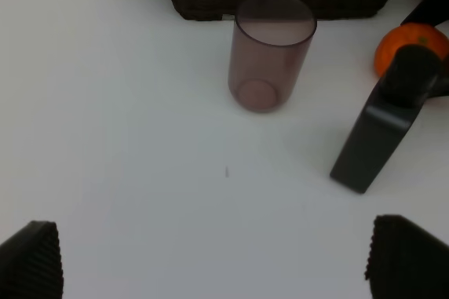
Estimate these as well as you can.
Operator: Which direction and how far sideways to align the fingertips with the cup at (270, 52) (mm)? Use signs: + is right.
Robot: +54
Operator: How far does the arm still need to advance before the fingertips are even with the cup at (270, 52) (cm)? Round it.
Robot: 27
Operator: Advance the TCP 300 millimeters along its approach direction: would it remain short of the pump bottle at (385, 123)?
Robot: Nope
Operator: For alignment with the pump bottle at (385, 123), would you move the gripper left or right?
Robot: right
